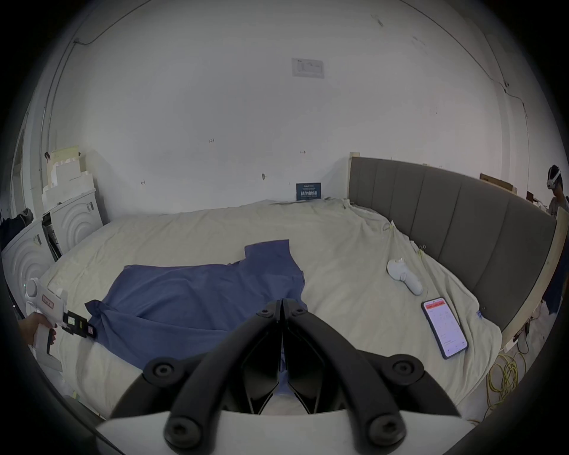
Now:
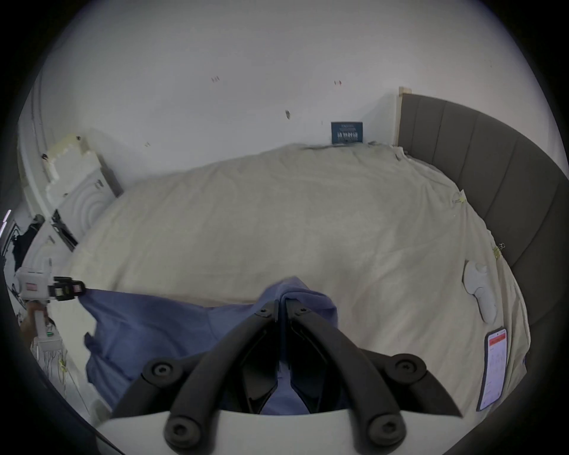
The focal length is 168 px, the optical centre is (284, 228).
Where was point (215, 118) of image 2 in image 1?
[205, 172]
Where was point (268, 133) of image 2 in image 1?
[246, 190]
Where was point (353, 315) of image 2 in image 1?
[306, 293]
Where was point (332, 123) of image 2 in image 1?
[297, 184]
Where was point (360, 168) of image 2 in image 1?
[314, 216]
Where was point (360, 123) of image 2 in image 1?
[319, 184]
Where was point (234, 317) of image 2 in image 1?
[229, 296]
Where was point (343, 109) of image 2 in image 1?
[305, 173]
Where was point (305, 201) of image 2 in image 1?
[274, 237]
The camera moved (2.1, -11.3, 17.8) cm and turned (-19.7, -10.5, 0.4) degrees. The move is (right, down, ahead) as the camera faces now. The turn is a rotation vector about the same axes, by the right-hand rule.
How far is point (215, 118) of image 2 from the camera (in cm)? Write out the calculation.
In image 1: (205, 172)
Lens distortion: too large to triangulate
Depth by eye ≈ 74.8 cm
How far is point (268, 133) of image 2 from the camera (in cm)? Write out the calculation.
In image 1: (246, 190)
Lens distortion: too large to triangulate
Depth by eye ≈ 81.4 cm
